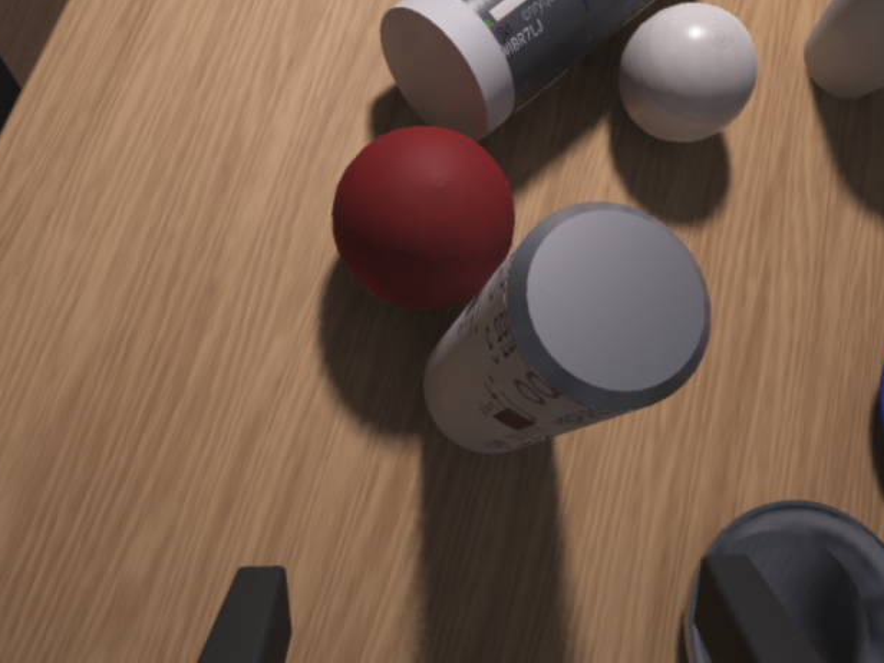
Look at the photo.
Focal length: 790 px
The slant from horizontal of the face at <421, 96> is 90°.
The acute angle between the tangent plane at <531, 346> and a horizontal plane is 45°.
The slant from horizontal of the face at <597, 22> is 63°.
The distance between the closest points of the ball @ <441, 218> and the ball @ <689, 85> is 75 millimetres.
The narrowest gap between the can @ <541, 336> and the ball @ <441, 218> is 5 millimetres.
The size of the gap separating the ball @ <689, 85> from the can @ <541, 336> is 102 millimetres.
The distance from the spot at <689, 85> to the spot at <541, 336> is 178 millimetres.
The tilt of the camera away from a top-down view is 17°.
